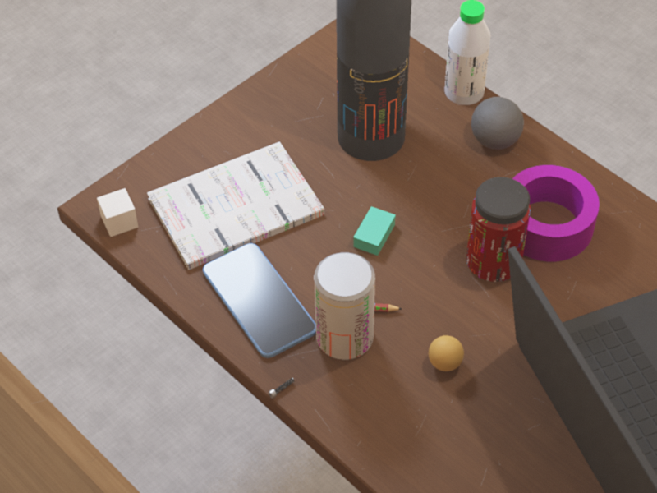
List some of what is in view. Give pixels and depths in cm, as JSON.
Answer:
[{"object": "ball", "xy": [497, 122], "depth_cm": 167.1}, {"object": "jar", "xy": [497, 227], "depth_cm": 150.8}]

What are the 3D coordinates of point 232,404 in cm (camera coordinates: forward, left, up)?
(231.9, 16.7, -27.4)

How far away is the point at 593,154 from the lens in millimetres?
2666

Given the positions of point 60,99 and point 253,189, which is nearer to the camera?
point 253,189

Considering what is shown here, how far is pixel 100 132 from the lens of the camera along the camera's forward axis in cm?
271.7

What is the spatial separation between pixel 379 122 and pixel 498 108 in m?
0.151

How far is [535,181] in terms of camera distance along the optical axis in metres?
1.633

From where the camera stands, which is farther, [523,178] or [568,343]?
[523,178]

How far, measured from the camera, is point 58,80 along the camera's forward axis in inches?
110.67

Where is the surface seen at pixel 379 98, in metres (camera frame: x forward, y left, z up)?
(1.622, -0.062, 0.180)

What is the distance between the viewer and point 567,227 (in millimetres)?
1580

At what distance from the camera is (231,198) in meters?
1.660

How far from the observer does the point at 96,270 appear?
2501mm

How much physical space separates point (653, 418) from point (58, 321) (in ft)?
4.224

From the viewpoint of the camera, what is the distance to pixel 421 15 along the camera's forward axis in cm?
292.2

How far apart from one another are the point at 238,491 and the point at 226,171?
727 mm

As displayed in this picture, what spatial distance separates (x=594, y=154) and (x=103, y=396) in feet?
3.535

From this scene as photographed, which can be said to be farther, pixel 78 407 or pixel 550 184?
pixel 78 407
